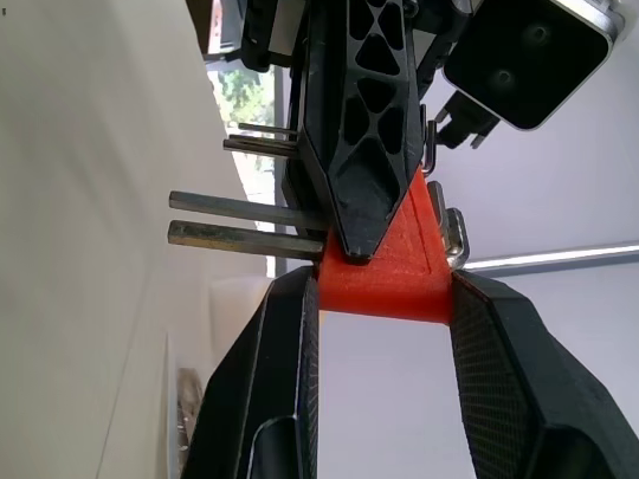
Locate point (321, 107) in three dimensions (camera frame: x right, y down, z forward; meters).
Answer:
(0.000, -0.031, 0.109)

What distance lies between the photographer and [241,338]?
0.239 feet

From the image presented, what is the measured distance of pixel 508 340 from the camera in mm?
70

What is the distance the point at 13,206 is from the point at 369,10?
20.6 cm

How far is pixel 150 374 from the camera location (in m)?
0.339

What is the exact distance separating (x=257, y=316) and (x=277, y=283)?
13 millimetres

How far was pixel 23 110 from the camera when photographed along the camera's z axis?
24.4 cm

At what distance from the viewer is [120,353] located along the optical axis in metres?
0.304

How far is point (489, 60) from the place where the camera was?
0.156 m

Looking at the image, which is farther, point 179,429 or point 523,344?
point 179,429

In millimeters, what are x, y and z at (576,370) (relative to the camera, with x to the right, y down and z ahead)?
(36, 19, 66)

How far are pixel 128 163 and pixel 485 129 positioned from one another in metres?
0.285

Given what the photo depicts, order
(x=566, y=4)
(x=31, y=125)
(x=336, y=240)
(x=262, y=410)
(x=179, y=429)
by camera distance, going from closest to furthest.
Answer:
1. (x=262, y=410)
2. (x=336, y=240)
3. (x=566, y=4)
4. (x=31, y=125)
5. (x=179, y=429)

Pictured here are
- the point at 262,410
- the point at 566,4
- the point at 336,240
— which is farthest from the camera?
the point at 566,4

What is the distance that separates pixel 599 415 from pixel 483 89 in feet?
0.418

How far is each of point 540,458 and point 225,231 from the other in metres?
0.075

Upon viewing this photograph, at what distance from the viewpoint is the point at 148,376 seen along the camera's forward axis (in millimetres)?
335

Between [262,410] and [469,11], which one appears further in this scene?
[469,11]

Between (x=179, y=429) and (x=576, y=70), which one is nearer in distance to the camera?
(x=576, y=70)

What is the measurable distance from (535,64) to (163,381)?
1.079 ft

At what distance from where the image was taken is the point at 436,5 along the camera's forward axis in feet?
0.446

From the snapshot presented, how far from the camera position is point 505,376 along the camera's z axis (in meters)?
0.067

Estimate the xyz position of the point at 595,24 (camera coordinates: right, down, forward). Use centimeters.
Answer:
(8.1, -6.3, 14.0)
